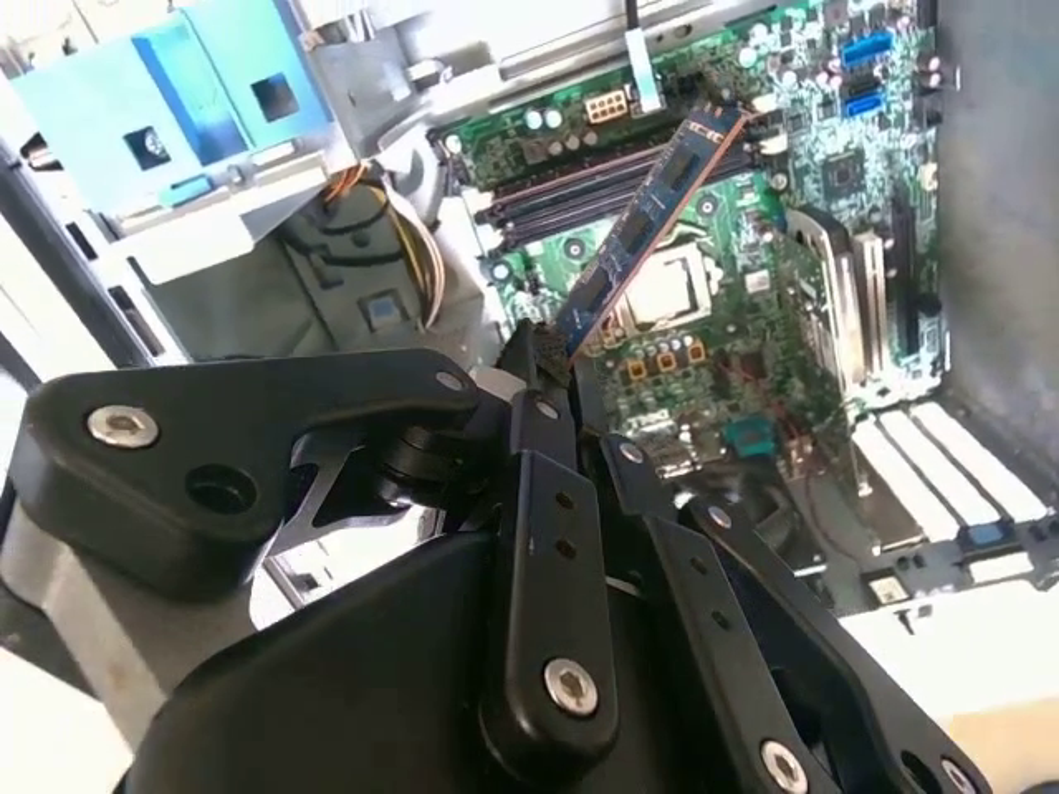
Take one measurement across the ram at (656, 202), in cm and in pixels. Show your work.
Actual size ≈ 6.1 cm
Edge pixels: (563, 334), (725, 106)
Apparent size = √((725 − 563)² + (334 − 106)²) = 280 px
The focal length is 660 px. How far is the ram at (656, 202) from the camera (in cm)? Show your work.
Distance from the camera = focal length × actual size ÷ apparent size = 660 × 6.1 ÷ 280 = 14.4 cm
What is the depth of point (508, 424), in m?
0.116
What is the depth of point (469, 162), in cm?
34.4
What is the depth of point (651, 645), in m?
0.081
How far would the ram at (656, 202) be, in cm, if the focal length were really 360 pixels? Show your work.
Distance from the camera = focal length × actual size ÷ apparent size = 360 × 6.1 ÷ 280 = 7.8 cm
